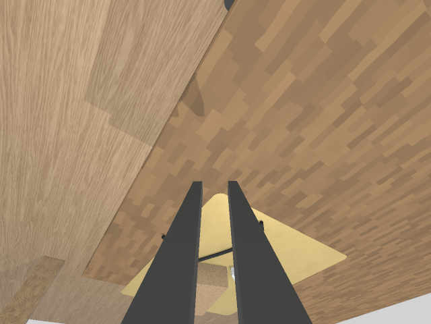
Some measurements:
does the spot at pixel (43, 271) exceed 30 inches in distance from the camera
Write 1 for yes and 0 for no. 1
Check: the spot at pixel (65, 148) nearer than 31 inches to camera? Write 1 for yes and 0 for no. 0
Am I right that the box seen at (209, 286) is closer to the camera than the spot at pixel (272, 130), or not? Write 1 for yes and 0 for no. 0
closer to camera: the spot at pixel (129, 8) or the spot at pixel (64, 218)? The spot at pixel (129, 8)
